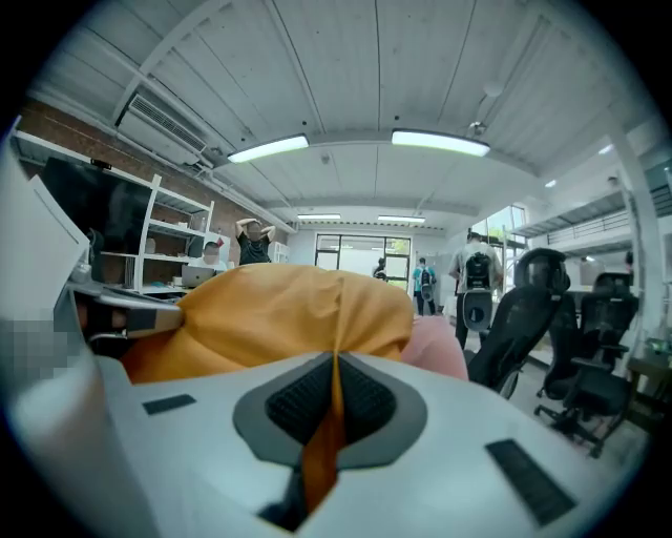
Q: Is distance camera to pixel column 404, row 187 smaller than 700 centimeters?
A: yes
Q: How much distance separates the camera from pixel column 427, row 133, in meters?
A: about 1.219 meters
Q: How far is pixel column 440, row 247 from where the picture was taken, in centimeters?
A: about 465.4 centimeters
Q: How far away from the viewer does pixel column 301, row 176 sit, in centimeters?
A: about 283.0 centimeters
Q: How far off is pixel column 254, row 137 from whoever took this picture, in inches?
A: about 68.3 inches
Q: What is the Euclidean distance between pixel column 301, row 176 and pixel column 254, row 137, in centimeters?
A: about 120.3 centimeters
